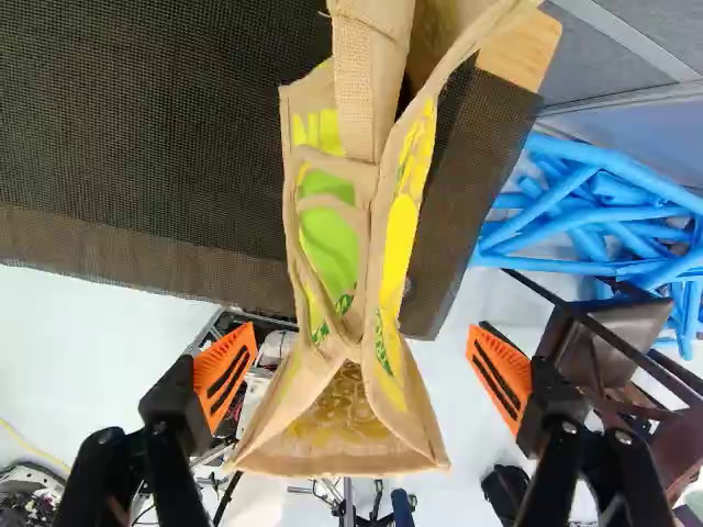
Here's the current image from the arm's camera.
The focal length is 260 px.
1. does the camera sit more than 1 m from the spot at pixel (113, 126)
No
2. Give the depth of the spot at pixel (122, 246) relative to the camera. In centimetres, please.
Depth: 45.4 cm.
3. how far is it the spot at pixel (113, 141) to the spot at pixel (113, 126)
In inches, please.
~0.8 in
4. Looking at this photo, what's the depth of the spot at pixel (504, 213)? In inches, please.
Roughly 46.3 in.
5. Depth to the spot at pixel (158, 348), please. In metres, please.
It's about 1.287 m away.
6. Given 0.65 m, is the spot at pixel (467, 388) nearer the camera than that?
No
